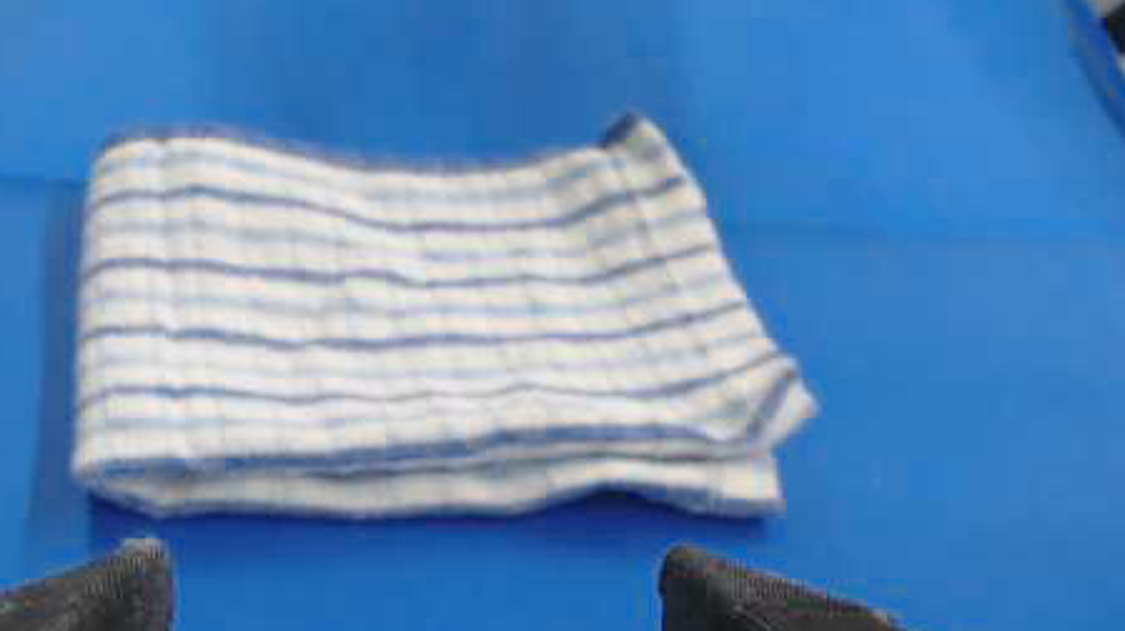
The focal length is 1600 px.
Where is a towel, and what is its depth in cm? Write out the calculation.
Location: (427, 314)
Opposite edges: (78, 318), (757, 318)
Apparent size = 757 - 78 = 679 px
Real size ~ 18.2 cm
Distance = focal length * real size / apparent size = 1600 * 18.2 / 679 = 42.9 cm
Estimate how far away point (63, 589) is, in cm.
14.4
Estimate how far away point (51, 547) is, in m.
0.373
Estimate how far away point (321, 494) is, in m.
0.386
